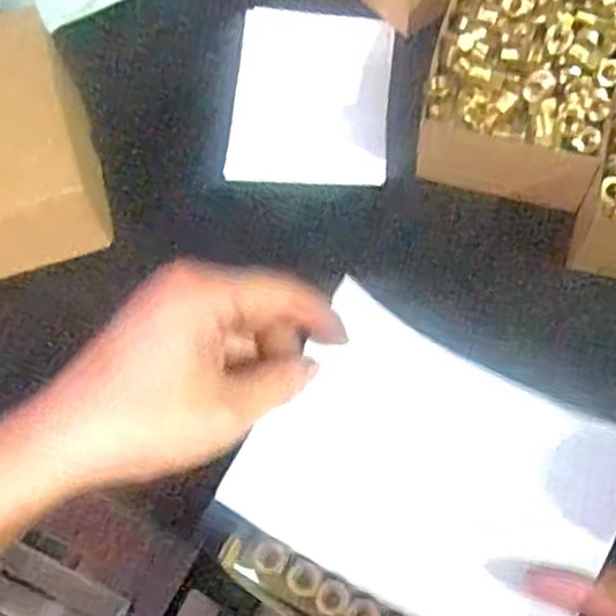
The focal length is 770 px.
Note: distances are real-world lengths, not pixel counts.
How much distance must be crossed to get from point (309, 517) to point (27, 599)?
1.412 ft

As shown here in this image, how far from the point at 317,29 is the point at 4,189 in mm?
270

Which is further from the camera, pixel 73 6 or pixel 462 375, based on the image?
pixel 73 6

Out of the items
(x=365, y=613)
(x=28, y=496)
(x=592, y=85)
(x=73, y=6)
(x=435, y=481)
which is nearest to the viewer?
(x=28, y=496)

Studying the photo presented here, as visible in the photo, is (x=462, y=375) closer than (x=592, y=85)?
Yes

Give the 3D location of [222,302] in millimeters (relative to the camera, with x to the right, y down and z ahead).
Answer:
(-32, -2, 286)

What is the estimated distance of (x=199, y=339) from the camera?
11.21 inches

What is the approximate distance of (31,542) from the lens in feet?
2.130

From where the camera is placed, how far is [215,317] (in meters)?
0.286

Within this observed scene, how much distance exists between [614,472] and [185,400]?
0.175 meters

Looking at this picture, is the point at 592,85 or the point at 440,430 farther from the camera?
the point at 592,85

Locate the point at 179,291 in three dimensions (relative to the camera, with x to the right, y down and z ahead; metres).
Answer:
(-0.047, -0.006, 0.283)

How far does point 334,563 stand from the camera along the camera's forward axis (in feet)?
1.007

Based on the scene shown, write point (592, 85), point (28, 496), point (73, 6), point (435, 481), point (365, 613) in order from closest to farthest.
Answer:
point (28, 496) < point (435, 481) < point (365, 613) < point (592, 85) < point (73, 6)

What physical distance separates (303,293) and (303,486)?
0.081 metres

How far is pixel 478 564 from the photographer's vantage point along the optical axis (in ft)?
1.001

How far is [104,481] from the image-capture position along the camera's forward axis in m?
0.278

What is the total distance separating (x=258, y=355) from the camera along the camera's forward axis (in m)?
0.329

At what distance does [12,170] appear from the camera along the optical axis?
1.583 feet

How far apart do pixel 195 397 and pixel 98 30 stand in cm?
42.1

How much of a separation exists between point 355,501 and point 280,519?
0.033 m

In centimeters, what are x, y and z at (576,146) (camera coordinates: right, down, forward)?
(16.8, -10.0, 48.5)

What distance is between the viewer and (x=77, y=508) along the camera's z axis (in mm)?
665
